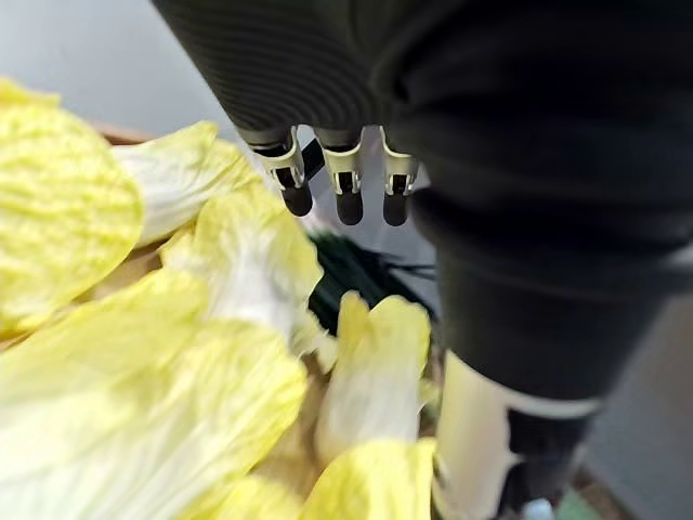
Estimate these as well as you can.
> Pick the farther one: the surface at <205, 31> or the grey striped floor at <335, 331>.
Not in this picture
> Next, the distance between the cabbage leaves at <130, 413> and the surface at <12, 256>.
7.1 cm
> Say how far the surface at <379, 118> is from the surface at <493, 316>.
5.2 cm
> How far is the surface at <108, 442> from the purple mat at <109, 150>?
Not in frame
> depth from camera for the surface at <582, 405>
6.6 cm
